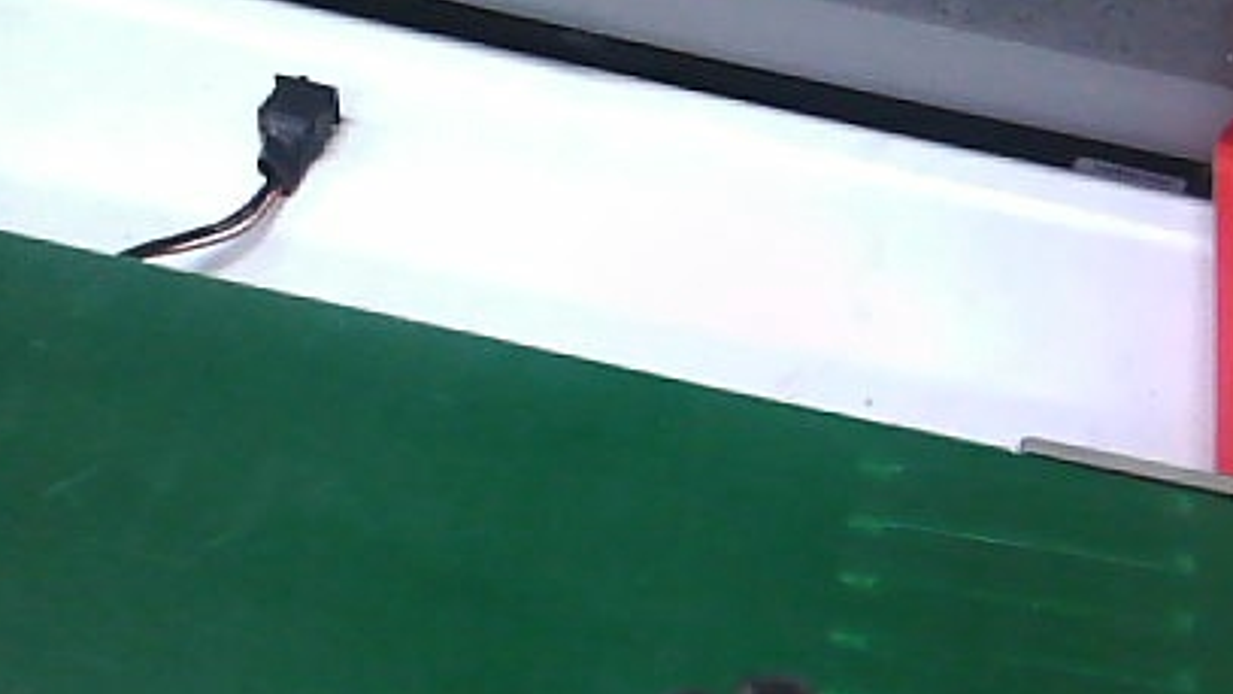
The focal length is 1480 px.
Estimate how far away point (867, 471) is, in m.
0.35
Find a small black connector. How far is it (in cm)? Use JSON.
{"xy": [298, 116], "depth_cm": 48.0}
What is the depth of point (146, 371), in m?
0.35
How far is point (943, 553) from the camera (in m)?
0.34
